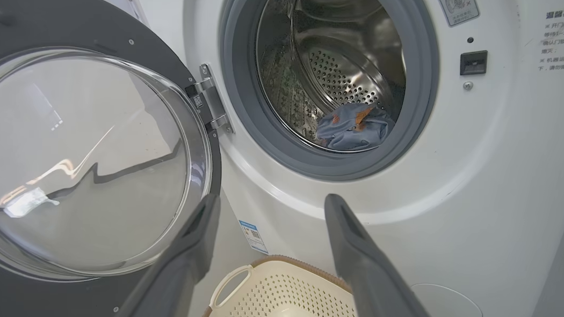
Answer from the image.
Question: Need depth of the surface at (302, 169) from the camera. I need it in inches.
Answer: 17.5 in

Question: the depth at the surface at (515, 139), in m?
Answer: 0.235 m

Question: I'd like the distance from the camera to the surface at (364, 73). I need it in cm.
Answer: 60.6 cm

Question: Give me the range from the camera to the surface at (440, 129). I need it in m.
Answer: 0.286 m

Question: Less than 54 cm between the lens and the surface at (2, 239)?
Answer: Yes

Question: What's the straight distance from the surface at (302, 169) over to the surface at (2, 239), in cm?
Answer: 38.2 cm

